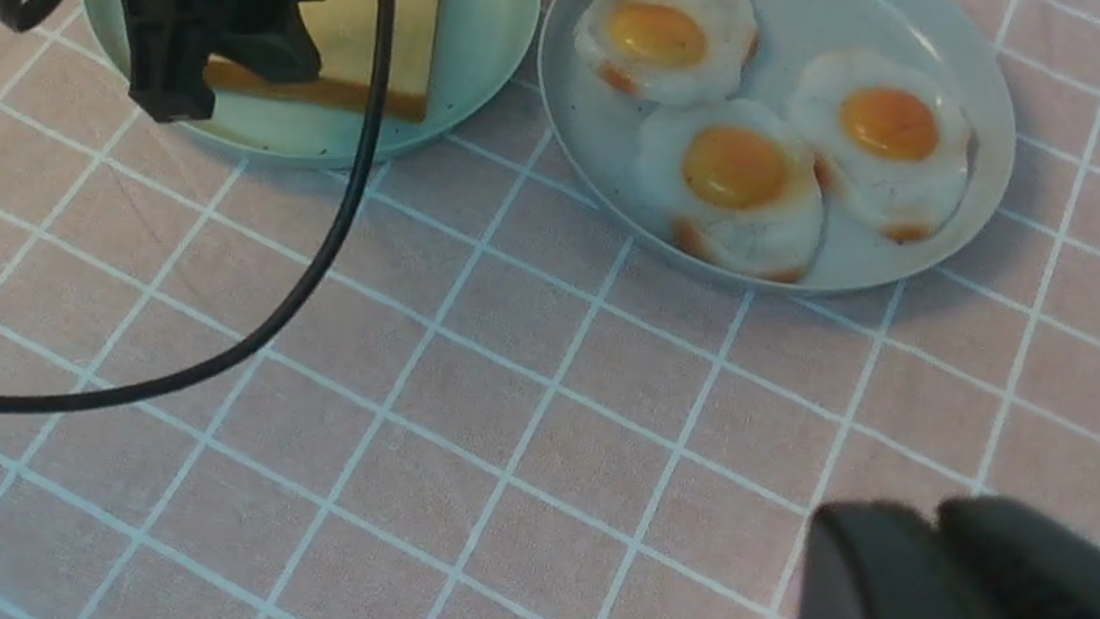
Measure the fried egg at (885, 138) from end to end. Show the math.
Real size: about 8.3 cm
Edges: (814, 61), (954, 212)
Apparent size = sqrt((954 - 814)^2 + (212 - 61)^2) = 206 px
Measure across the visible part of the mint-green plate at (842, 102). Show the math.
Real size: about 18.8 cm
Edges: (546, 102), (1011, 102)
Apparent size = 1011 - 546 = 465 px
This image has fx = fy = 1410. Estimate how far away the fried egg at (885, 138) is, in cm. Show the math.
Distance = focal length * real size / apparent size = 1410 * 8.3 / 206 = 56.8 cm
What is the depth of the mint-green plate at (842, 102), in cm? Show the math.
Distance = focal length * real size / apparent size = 1410 * 18.8 / 465 = 57.0 cm
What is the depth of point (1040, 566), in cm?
9.6
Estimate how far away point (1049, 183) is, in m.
0.568
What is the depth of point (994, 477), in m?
0.498
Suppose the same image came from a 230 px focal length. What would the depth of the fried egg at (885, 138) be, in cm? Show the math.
Distance = focal length * real size / apparent size = 230 * 8.3 / 206 = 9.3 cm
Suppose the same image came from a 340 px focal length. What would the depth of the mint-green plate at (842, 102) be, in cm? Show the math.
Distance = focal length * real size / apparent size = 340 * 18.8 / 465 = 13.7 cm
